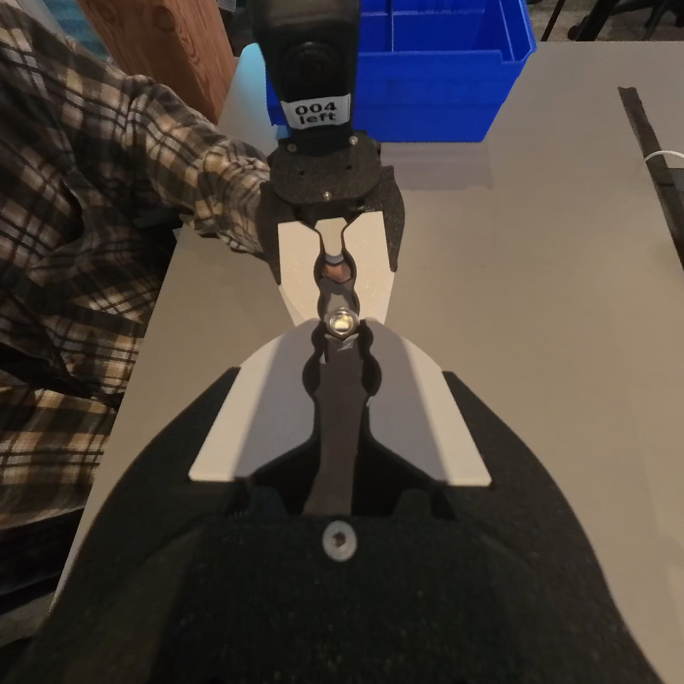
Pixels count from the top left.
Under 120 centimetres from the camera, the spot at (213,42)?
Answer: Yes.
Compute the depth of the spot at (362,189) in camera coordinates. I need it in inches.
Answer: 7.2 inches.
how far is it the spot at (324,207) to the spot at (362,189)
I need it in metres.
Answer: 0.027 metres.
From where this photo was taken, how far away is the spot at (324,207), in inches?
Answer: 7.4 inches.
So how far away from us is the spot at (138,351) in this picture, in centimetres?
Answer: 32.3 centimetres.
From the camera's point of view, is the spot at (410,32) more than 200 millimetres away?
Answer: Yes.
